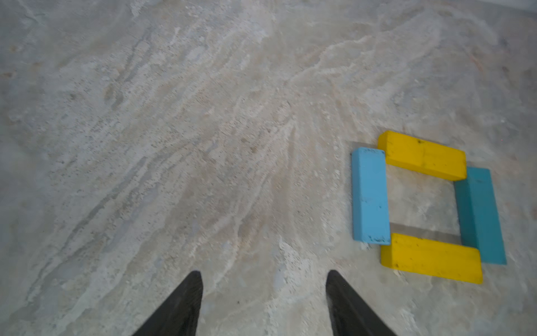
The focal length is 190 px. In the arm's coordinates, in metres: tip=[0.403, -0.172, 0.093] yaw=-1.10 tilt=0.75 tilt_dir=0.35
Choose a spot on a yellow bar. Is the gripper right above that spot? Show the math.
Yellow bar: pixel (414, 254)
Going straight down, the gripper lands at: (255, 255)
Error right in the image ~ 0.145 m
Error up in the image ~ 0.000 m
Image right, in the arm's axes = (cos(yaw), sin(yaw)) = (cos(-1.10), sin(-1.10)) = (0.454, -0.891)
Image up, in the arm's axes = (-sin(yaw), cos(yaw)) = (0.891, 0.454)
Move = error right * image right + error up * image up = 0.145 * (0.454, -0.891) + 0.000 * (0.891, 0.454) = (0.066, -0.129) m
Target = tip + move = (0.403, -0.172) + (0.066, -0.129) = (0.469, -0.301) m
Distance to move = sqrt(0.066**2 + (-0.129)**2) = 0.145 m
Lined up (within 0.02 m)? 0.145 >= 0.02, so no
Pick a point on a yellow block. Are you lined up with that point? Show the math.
Yellow block: pixel (424, 156)
Going straight down, the gripper lands at: (255, 255)
Error right in the image ~ 0.174 m
Error up in the image ~ 0.090 m
Image right, in the arm's axes = (cos(yaw), sin(yaw)) = (cos(-1.10), sin(-1.10)) = (0.454, -0.891)
Image up, in the arm's axes = (-sin(yaw), cos(yaw)) = (0.891, 0.454)
Move = error right * image right + error up * image up = 0.174 * (0.454, -0.891) + 0.090 * (0.891, 0.454) = (0.159, -0.114) m
Target = tip + move = (0.403, -0.172) + (0.159, -0.114) = (0.562, -0.286) m
Distance to move = sqrt(0.159**2 + (-0.114)**2) = 0.196 m
Lined up (within 0.02 m)? 0.196 >= 0.02, so no
